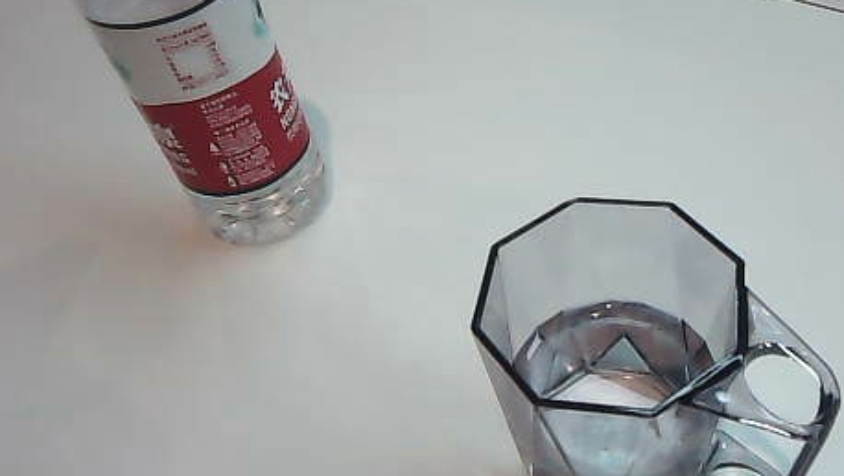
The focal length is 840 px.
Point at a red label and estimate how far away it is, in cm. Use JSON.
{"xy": [231, 141], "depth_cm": 35.7}
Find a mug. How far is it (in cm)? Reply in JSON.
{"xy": [620, 325], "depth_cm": 30.2}
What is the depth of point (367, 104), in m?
0.47
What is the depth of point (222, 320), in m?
0.38
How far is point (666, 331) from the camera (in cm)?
29.5
